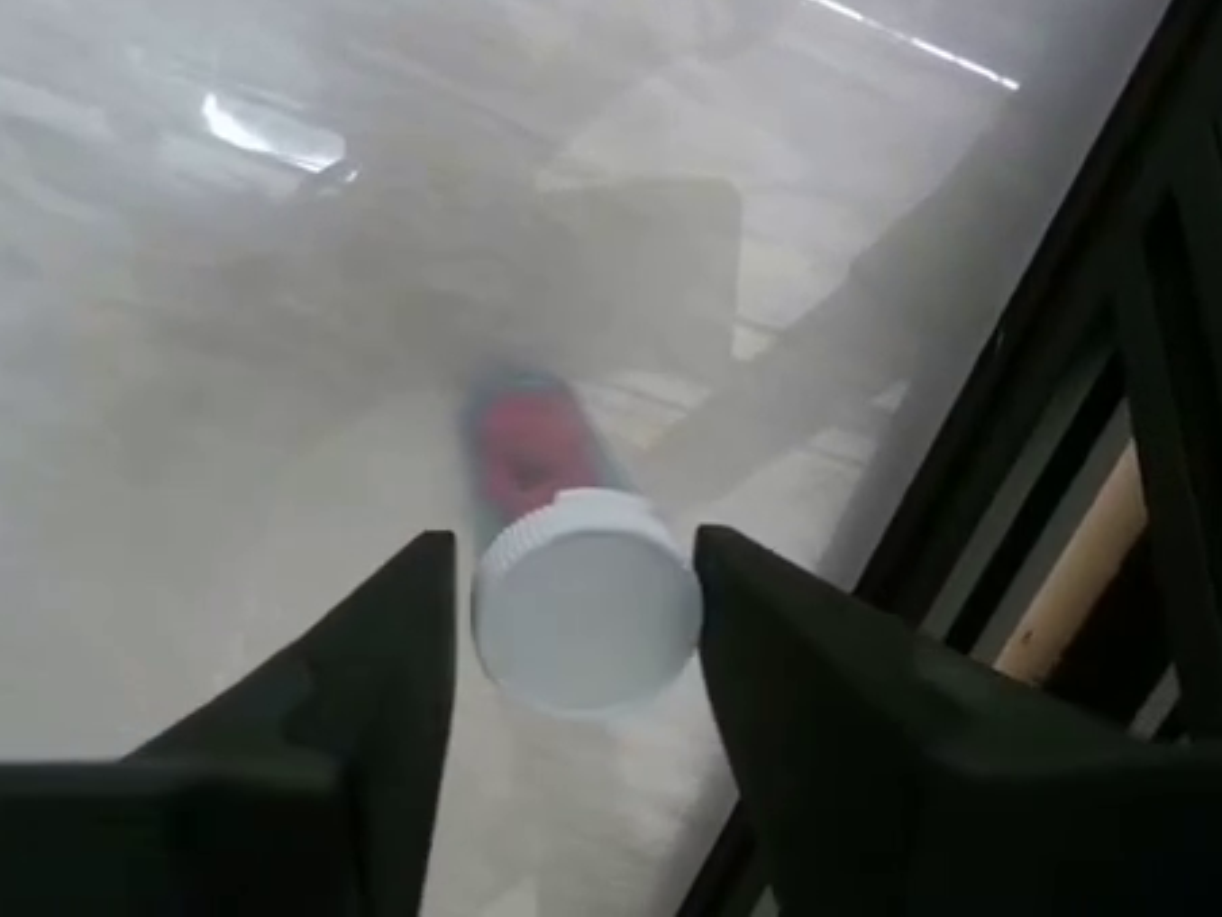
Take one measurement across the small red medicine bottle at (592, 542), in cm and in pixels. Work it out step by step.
Physical size ≈ 2.2 cm
Edge pixels: (483, 548), (672, 539)
Apparent size = √((672 - 483)² + (548 - 539)²) = 189 px
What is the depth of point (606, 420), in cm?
15.9
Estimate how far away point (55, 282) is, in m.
0.148
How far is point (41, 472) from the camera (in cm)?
16.1
